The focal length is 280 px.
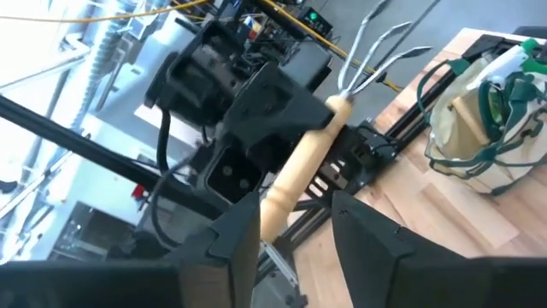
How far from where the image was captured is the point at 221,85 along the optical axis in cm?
20.6

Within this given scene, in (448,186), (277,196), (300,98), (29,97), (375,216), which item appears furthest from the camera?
(29,97)

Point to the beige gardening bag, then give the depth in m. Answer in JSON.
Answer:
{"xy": [474, 115], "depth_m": 0.469}

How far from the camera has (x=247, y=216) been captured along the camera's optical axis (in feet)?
0.27

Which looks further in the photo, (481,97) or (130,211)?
(130,211)

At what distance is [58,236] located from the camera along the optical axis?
4.38 metres

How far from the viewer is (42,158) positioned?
13.671 ft

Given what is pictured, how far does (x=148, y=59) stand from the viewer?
507.3 cm

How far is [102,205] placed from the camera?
15.071 ft

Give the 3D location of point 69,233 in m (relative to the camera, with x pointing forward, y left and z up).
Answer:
(4.440, 3.266, -1.254)

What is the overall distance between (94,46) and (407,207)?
16.715ft

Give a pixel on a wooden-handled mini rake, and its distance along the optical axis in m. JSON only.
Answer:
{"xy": [318, 145], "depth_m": 0.157}

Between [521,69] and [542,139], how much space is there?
10.4cm

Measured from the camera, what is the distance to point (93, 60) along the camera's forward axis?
4298 mm

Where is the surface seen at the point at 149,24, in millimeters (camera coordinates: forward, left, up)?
(4914, 2166, 2354)

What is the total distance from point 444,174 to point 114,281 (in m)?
0.51

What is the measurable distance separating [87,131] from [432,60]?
18.746 ft

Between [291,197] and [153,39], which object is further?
[153,39]

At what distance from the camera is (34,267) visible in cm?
3.5
